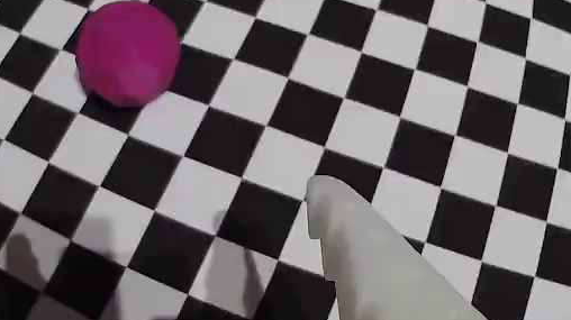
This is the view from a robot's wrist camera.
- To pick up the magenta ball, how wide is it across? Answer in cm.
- 3.3 cm wide.
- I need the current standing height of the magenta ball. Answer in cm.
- It's 2.9 cm tall.
